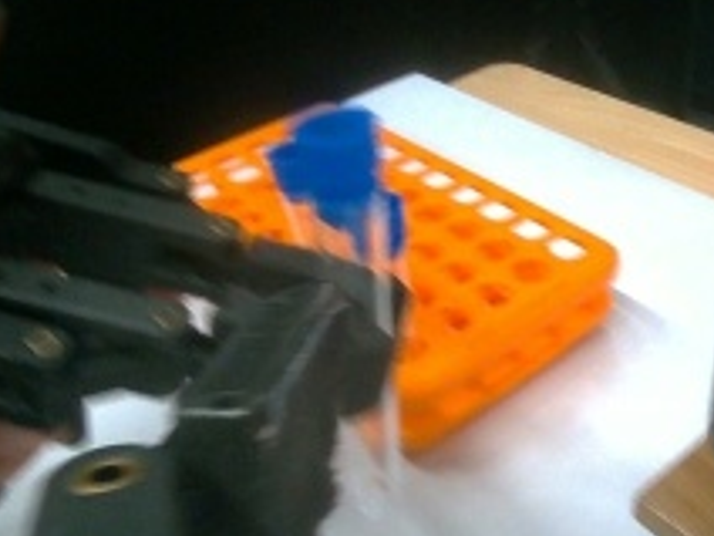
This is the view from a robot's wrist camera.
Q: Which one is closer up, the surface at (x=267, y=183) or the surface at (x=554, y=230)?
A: the surface at (x=554, y=230)
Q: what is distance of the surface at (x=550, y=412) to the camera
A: around 0.302m
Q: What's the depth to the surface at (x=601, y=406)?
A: around 0.299m
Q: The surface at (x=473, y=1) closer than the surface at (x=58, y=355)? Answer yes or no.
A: no
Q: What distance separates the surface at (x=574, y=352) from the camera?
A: around 0.327m
